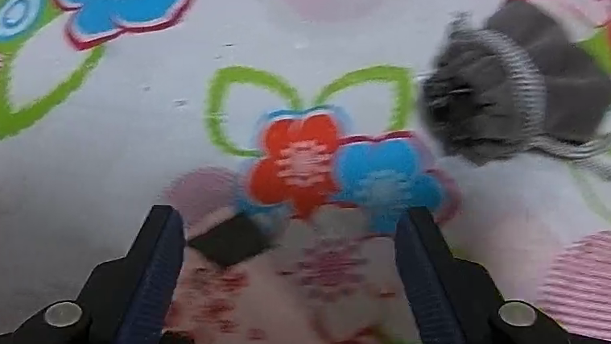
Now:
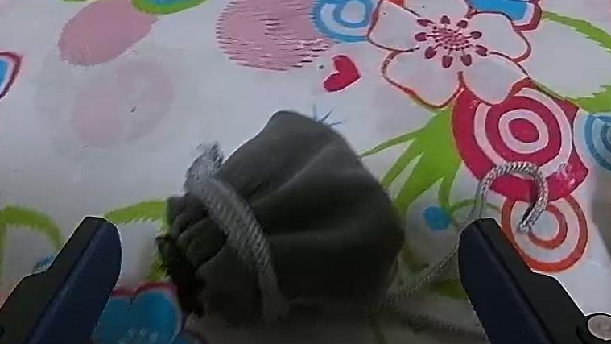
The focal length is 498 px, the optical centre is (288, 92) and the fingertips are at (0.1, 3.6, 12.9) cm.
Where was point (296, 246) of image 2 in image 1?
[557, 86]
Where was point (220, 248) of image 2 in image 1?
[506, 78]
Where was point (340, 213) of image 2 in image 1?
[578, 70]
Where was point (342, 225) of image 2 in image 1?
[585, 77]
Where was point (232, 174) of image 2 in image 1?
[499, 30]
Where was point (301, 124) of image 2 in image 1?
[532, 7]
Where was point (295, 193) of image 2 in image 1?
[546, 50]
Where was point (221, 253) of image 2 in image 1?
[508, 81]
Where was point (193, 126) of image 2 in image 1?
[411, 12]
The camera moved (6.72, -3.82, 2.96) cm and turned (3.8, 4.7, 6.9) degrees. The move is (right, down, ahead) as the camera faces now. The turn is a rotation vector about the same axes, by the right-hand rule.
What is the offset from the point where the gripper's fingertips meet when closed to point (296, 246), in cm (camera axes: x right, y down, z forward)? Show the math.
Match in image 1: (557, 86)
Lens distortion: too large to triangulate
Estimated depth ≈ 11.1 cm
Right of the camera = (x - centre x) * depth / focal length = (296 - 288) * 11.1 / 498 = 0.2 cm
Down from the camera = (y - centre y) * depth / focal length = (246 - 92) * 11.1 / 498 = 3.4 cm
Offset = (right, down, depth) - fingertips = (0.2, 3.4, 11.1) - (0.1, 3.6, 12.9) = (0.1, -0.2, -1.8) cm
Is that point where the fingertips would close? yes
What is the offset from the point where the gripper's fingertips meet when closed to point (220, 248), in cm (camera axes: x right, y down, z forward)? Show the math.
Match in image 1: (506, 78)
Lens distortion: too large to triangulate
Estimated depth ≈ 11.1 cm
Right of the camera = (x - centre x) * depth / focal length = (220 - 288) * 11.1 / 498 = -1.5 cm
Down from the camera = (y - centre y) * depth / focal length = (248 - 92) * 11.1 / 498 = 3.5 cm
Offset = (right, down, depth) - fingertips = (-1.5, 3.5, 11.1) - (0.1, 3.6, 12.9) = (-1.6, -0.1, -1.8) cm
Is that point where the fingertips would close? yes
